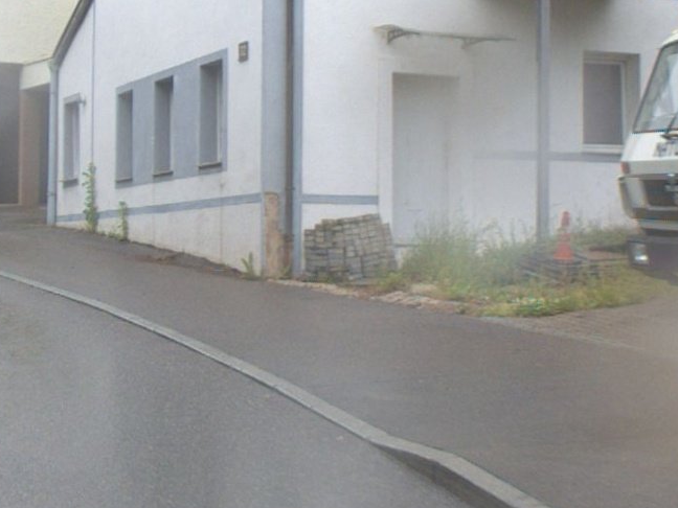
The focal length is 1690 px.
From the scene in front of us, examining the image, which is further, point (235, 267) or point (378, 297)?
point (235, 267)

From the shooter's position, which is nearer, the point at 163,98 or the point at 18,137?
the point at 163,98

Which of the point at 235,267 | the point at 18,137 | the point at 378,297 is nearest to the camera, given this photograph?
the point at 378,297

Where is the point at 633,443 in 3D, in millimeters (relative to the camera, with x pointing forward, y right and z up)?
(8959, 1532, -940)

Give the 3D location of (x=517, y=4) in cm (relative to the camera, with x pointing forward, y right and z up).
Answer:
(2038, 215, 287)

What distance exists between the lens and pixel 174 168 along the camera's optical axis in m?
23.0

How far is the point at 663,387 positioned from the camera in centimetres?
1109

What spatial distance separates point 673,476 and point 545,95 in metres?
10.9

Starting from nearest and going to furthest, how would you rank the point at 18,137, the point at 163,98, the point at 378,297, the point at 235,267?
the point at 378,297 → the point at 235,267 → the point at 163,98 → the point at 18,137

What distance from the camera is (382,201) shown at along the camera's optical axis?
19.6 metres

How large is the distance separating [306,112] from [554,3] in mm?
3543

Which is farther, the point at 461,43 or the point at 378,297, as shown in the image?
the point at 461,43

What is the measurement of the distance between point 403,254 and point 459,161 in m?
1.26

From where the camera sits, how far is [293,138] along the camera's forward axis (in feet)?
62.9

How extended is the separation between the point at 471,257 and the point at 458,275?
541mm

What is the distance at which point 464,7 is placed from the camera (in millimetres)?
20073

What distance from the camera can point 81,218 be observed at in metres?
26.7

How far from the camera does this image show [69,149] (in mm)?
27571

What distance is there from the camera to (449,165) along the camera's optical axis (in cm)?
2025

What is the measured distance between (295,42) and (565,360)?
25.0 feet

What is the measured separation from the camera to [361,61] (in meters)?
19.6

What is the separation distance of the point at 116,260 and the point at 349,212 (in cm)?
486

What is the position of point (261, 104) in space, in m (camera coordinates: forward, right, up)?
(19.22, -0.89, 1.64)
